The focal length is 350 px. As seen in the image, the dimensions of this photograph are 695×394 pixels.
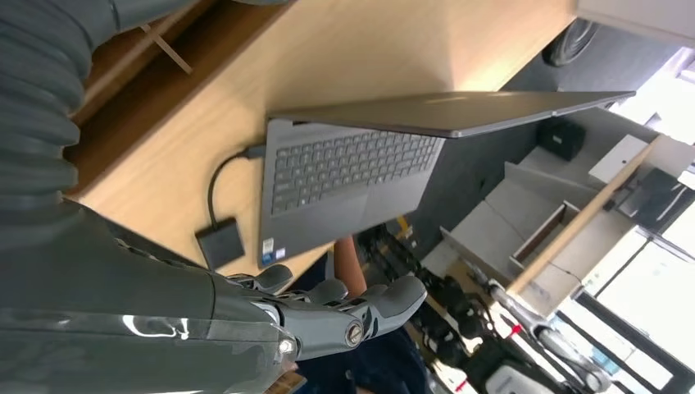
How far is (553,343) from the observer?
5.569 ft

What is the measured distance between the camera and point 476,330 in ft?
6.056
